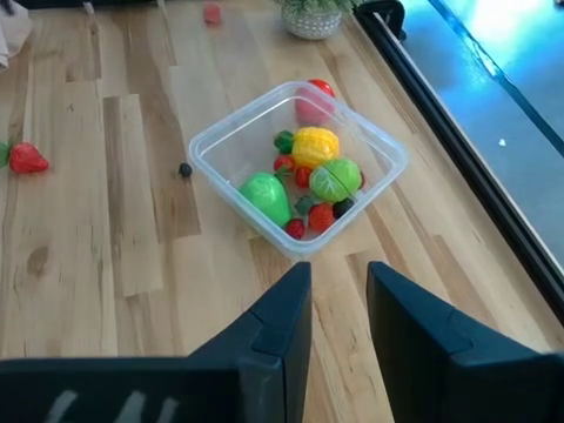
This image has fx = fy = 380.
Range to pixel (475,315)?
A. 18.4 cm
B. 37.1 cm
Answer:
B. 37.1 cm
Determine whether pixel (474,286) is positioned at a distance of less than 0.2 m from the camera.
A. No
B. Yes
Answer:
A. No
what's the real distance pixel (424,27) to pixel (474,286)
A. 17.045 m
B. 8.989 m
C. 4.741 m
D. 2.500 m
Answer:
D. 2.500 m
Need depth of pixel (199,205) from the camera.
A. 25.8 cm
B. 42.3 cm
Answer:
B. 42.3 cm
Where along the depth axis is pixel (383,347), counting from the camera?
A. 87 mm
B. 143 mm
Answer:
A. 87 mm
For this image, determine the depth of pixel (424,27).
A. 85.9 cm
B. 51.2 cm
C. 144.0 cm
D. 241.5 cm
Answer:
D. 241.5 cm
